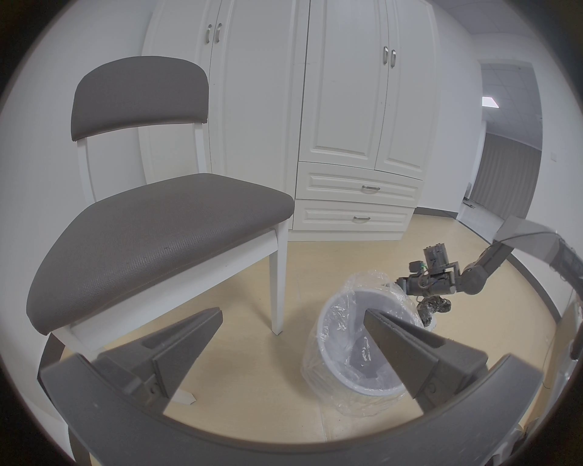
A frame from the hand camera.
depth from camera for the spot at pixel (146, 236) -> 125 mm
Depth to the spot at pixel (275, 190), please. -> 269 mm
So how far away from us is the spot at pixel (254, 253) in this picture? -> 234 mm
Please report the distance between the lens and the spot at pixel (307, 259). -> 790 mm
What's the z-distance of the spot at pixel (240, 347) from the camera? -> 404 mm
